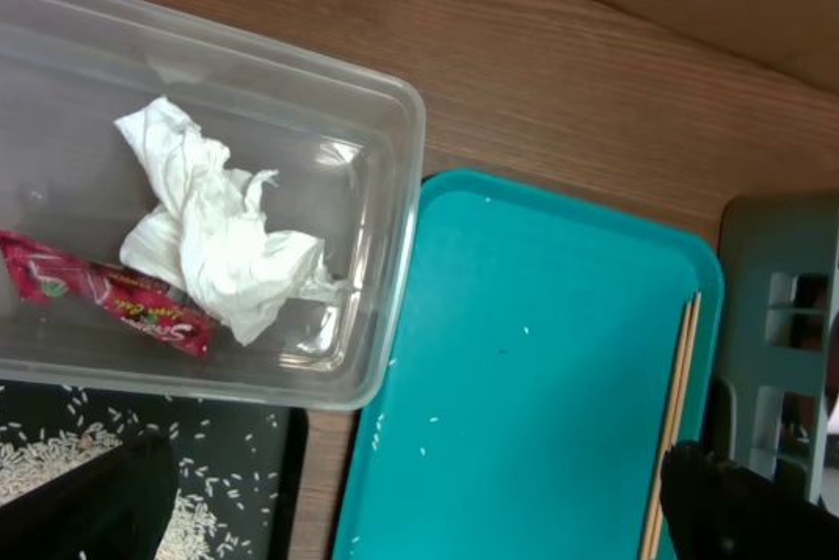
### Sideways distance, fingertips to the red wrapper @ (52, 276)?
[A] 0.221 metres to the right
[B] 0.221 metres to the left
[B] 0.221 metres to the left

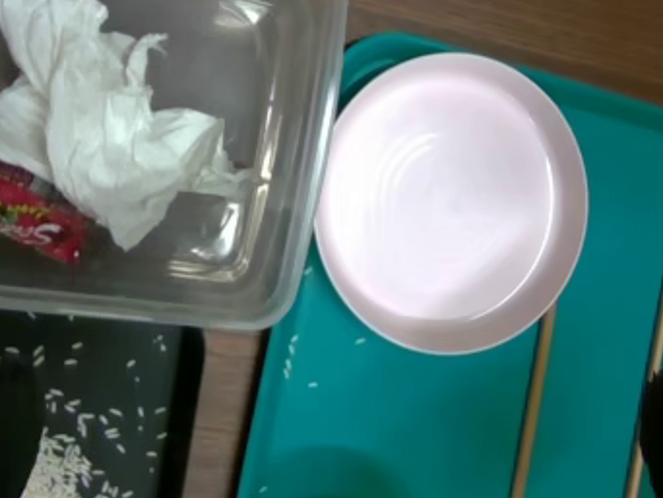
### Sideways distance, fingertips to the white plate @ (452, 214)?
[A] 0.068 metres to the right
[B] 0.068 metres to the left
[A] 0.068 metres to the right

